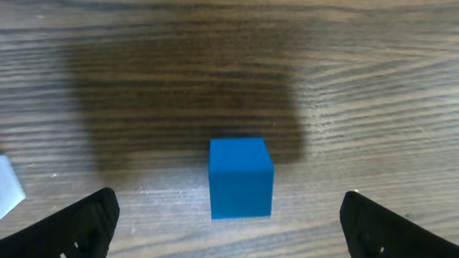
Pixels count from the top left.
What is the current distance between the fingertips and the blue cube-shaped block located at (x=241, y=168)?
0.019 m

